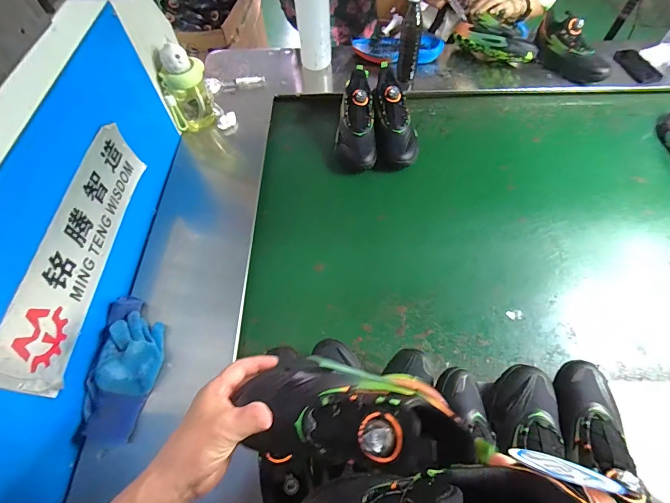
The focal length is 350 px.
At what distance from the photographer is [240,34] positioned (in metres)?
1.79

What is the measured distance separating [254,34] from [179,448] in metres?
2.16

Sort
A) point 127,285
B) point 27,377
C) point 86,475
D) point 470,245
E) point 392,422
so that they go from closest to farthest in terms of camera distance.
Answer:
point 392,422 → point 27,377 → point 86,475 → point 127,285 → point 470,245

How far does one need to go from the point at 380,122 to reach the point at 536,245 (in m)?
0.49

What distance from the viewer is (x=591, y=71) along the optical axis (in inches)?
39.86

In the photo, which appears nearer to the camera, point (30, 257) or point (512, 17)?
point (30, 257)

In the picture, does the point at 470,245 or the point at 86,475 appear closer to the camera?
the point at 86,475

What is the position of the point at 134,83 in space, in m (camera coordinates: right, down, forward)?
(-0.436, -0.364, 0.754)

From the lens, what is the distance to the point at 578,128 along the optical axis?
0.99 m

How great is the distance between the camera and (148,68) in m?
0.80

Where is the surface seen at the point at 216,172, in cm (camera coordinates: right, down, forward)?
(-33.3, -22.3, 97.5)

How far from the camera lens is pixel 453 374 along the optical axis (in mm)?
551

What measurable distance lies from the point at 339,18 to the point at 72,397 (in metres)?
1.59

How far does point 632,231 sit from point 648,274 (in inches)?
5.04

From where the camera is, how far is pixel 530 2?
1114 mm

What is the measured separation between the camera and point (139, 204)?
0.77 m

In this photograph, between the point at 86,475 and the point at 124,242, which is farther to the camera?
the point at 124,242

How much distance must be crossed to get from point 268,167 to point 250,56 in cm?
48.0

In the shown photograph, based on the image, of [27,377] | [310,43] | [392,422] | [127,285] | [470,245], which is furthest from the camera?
[310,43]

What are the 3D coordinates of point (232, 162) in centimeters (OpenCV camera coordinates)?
(-29.0, -25.4, 98.6)

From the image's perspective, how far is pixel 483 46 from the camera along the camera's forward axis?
1045 mm

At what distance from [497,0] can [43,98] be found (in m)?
1.15

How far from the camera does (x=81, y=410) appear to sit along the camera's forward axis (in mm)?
581
